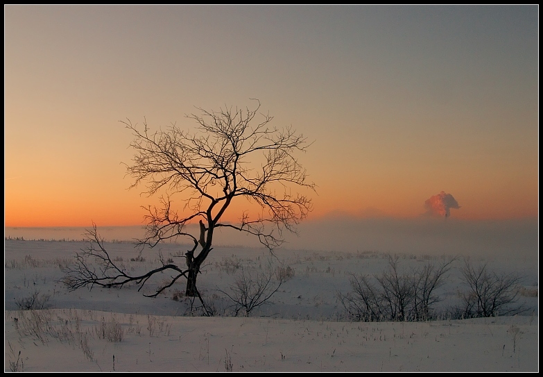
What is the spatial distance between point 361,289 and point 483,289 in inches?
173

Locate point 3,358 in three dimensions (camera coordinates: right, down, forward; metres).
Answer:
(-4.28, 2.71, 7.58)

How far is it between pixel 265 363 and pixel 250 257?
25308mm

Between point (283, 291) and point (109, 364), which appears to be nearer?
point (109, 364)

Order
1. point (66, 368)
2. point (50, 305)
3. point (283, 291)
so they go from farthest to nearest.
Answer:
point (283, 291), point (50, 305), point (66, 368)

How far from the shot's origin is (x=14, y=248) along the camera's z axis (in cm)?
3075

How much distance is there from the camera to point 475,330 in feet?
34.4

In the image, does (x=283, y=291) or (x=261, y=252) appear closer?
(x=283, y=291)

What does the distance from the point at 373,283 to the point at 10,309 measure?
539 inches

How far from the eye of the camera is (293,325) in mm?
10945

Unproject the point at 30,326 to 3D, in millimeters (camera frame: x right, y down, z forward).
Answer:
(-4841, 2768, 9531)

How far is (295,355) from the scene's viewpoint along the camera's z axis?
7965 mm

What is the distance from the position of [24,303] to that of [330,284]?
39.3ft

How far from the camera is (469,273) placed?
16.6 meters

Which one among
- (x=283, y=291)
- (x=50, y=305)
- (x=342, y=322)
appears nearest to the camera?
(x=342, y=322)

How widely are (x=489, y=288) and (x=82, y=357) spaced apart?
13.7 m

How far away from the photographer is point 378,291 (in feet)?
56.9

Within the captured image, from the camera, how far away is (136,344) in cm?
855

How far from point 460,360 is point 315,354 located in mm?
2378

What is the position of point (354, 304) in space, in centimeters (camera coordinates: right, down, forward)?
(296, 412, 1692)

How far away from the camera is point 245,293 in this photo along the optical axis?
658 inches

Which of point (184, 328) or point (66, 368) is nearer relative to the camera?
point (66, 368)

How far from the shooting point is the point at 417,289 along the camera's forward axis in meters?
17.5
